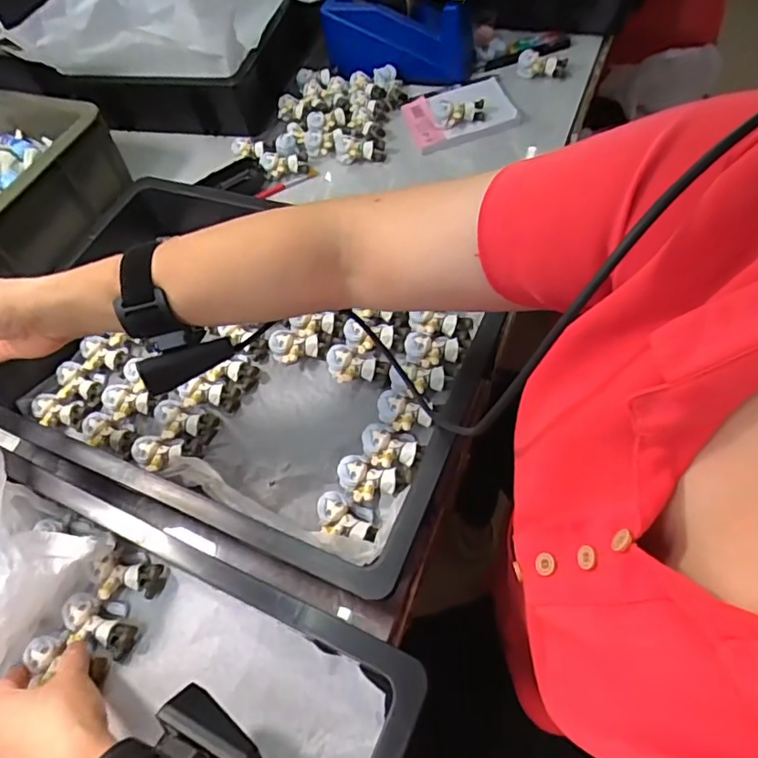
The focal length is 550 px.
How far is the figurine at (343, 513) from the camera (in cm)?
44.9
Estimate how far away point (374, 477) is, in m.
0.45
